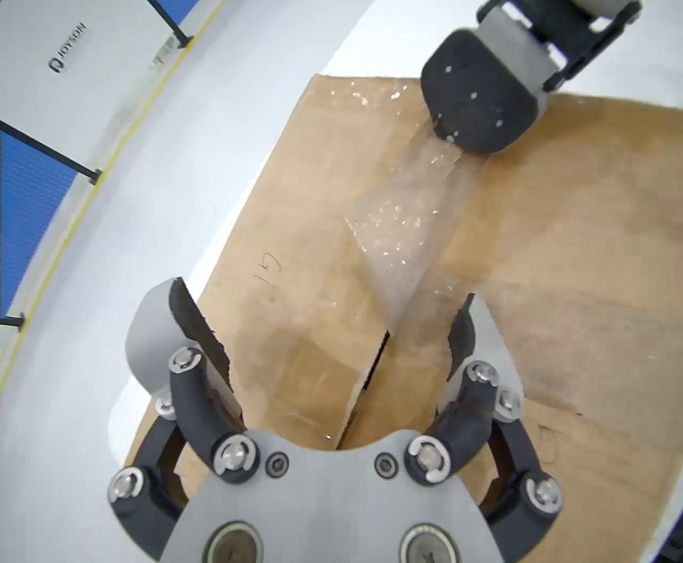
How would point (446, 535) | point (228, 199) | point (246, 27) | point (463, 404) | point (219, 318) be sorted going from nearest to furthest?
point (446, 535)
point (463, 404)
point (219, 318)
point (228, 199)
point (246, 27)

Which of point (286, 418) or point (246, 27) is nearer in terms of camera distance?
point (286, 418)

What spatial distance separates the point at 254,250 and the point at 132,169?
2316 mm

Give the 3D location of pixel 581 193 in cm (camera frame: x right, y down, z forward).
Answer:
(10.9, -4.1, 10.4)

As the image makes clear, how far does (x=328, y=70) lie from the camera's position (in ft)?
1.341

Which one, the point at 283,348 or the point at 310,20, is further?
the point at 310,20

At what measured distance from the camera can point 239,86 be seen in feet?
5.225

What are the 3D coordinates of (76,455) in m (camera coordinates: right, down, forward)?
(-1.465, 0.960, 1.320)

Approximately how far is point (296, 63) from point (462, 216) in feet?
6.194

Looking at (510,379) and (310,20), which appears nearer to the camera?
(510,379)

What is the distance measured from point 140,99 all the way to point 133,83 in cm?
11.8

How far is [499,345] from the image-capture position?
0.091m

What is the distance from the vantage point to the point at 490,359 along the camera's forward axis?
87 mm

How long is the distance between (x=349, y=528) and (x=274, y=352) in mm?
98

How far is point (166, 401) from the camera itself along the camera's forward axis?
0.075m

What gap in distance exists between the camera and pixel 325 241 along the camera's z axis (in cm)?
14.5

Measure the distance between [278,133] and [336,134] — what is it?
1.443m

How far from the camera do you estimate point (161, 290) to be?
0.286 feet

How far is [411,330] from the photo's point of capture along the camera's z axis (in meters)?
0.119

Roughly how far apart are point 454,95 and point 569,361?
0.131 meters

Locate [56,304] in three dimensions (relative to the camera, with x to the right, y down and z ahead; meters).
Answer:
(-2.013, 0.119, 1.735)

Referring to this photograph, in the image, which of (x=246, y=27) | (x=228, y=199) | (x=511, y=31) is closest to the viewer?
(x=511, y=31)

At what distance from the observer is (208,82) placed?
1.741 metres
